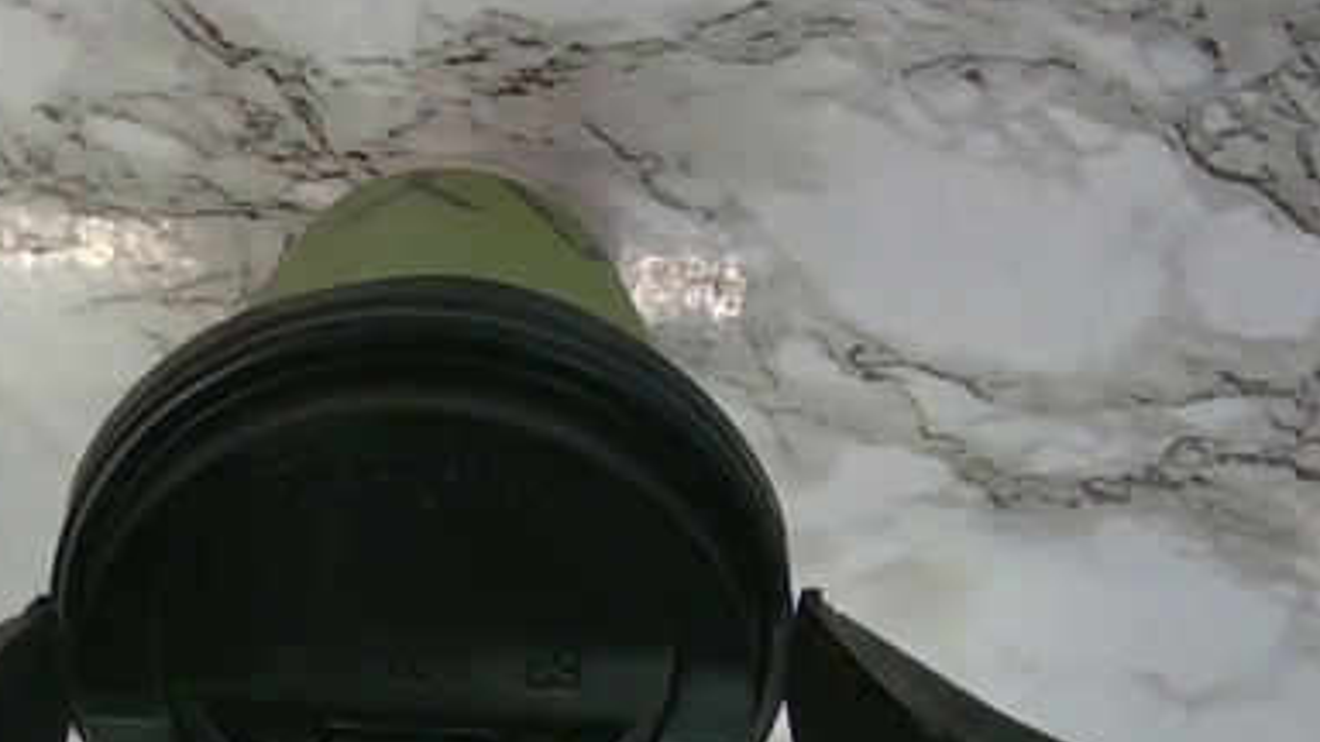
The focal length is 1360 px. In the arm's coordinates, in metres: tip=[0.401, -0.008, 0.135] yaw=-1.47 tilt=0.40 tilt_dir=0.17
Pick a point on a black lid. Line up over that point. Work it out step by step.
Black lid: pixel (421, 609)
Where the gripper would land: (426, 625)
Gap right in the picture ~ -0.001 m
Gap up in the picture ~ 0.002 m
Picture right, in the arm's axes = (cos(yaw), sin(yaw)) = (cos(-1.47), sin(-1.47)) = (0.101, -0.995)
Picture up, in the arm's axes = (-sin(yaw), cos(yaw)) = (0.995, 0.101)
Move = gap right * picture right + gap up * picture up = -0.001 * (0.101, -0.995) + 0.002 * (0.995, 0.101) = (0.002, 0.001) m
Target = tip + move = (0.401, -0.008) + (0.002, 0.001) = (0.403, -0.007) m
Distance to move = sqrt(0.002**2 + 0.001**2) = 0.002 m
Lined up before moving (within 0.02 m)? 0.002 < 0.02, so yes
